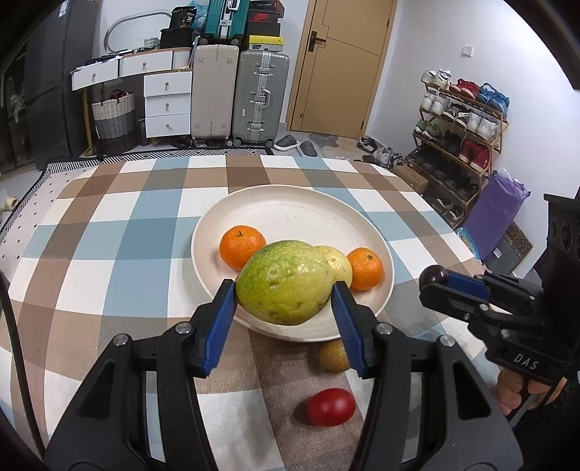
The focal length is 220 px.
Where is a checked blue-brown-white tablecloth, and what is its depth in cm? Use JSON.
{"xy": [120, 254], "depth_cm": 18.8}
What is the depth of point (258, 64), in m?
1.295
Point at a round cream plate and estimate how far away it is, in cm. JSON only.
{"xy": [290, 217], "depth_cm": 27.4}
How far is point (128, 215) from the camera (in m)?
0.232
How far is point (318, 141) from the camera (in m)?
2.184
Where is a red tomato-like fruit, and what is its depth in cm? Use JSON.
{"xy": [331, 407], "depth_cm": 10.0}
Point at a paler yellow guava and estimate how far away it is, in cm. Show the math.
Pixel: (339, 266)
Endpoints: (327, 245), (350, 286)
Apparent span = sqrt((350 - 327)**2 + (286 - 245)**2) = 47 px
Actual span ~ 3.7 cm
Depth = focal length * actual span / apparent span = 220 * 3.7 / 47 = 17.3 cm
